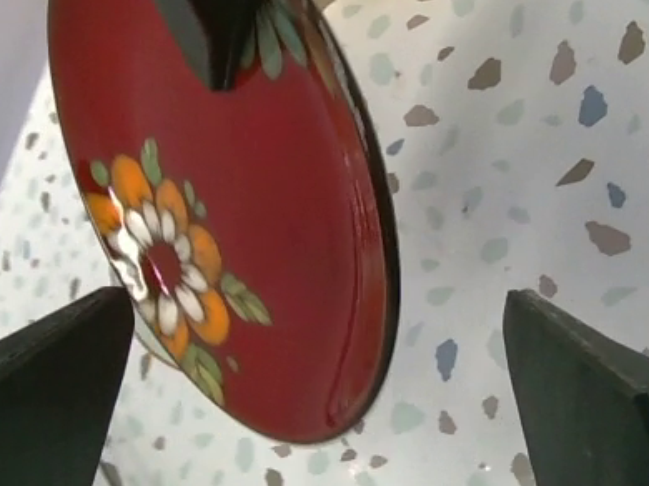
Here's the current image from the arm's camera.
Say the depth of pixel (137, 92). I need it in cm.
19.6 centimeters
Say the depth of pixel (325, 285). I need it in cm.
16.2 centimeters
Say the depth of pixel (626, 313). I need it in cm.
26.6 centimeters
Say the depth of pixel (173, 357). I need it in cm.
22.5 centimeters
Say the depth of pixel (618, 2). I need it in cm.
28.1 centimeters
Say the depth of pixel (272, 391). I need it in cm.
19.3 centimeters
